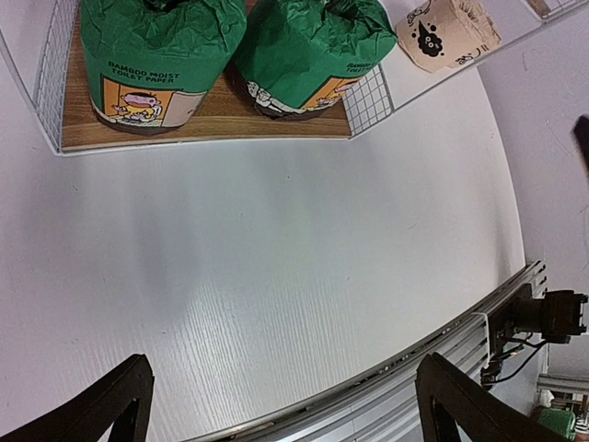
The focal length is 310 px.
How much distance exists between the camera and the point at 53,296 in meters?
0.196

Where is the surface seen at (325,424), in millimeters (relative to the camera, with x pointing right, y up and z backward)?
(41, -214, -272)

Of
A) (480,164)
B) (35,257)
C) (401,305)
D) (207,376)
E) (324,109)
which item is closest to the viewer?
(35,257)

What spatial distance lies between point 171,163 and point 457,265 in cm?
40.5

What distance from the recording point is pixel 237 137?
28.0cm

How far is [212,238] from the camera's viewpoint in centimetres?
26.4

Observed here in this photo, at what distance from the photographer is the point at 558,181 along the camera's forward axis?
487 mm

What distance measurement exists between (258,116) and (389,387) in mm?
329

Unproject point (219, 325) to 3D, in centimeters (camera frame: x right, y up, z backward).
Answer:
(-5.7, -9.4, -25.4)

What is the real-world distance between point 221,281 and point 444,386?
0.701 ft

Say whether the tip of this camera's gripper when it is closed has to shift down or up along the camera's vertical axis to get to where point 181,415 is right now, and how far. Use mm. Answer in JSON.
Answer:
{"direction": "down", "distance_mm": 121}

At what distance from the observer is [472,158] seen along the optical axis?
18.91 inches

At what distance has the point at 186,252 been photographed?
9.92 inches

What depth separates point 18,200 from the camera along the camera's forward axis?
0.632ft

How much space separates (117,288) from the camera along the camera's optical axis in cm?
22.2

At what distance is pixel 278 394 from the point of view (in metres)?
0.266

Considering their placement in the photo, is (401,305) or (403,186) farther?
(403,186)

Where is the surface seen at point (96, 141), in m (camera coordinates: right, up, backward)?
(-0.155, 0.061, -0.219)

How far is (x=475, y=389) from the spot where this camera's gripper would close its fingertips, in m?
0.059

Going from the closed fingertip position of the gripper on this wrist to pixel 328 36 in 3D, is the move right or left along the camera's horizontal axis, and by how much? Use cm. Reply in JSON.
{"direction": "right", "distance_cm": 2.9}

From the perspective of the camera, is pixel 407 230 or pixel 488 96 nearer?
pixel 407 230

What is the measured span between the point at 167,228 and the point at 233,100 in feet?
0.434

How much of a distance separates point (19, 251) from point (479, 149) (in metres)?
0.674

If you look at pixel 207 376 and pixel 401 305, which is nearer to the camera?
pixel 207 376

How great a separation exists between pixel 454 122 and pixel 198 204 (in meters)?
0.447

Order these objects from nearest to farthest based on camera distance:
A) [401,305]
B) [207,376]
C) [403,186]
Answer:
[207,376] → [401,305] → [403,186]

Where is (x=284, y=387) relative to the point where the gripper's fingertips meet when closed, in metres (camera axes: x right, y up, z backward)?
(-0.001, -0.112, -0.178)
